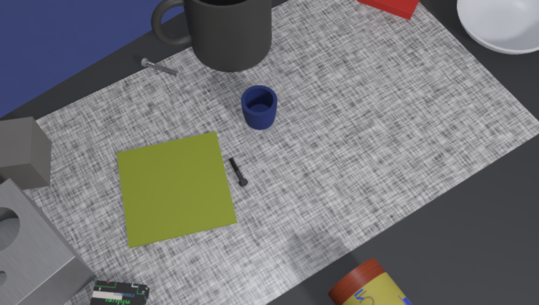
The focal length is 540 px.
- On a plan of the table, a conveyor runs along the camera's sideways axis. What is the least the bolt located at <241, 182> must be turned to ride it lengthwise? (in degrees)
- 64°
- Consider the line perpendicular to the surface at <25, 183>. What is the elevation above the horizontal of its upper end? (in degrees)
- 0°
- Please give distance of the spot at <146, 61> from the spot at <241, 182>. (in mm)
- 179mm
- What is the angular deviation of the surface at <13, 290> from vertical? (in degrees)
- 90°
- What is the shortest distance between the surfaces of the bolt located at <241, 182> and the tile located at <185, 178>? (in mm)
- 6mm
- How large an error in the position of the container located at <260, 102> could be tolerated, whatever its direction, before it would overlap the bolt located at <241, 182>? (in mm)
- 39mm
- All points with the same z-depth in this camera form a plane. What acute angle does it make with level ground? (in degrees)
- 28°
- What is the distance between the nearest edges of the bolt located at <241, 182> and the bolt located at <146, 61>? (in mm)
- 116mm
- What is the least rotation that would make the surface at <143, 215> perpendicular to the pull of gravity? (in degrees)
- 0°
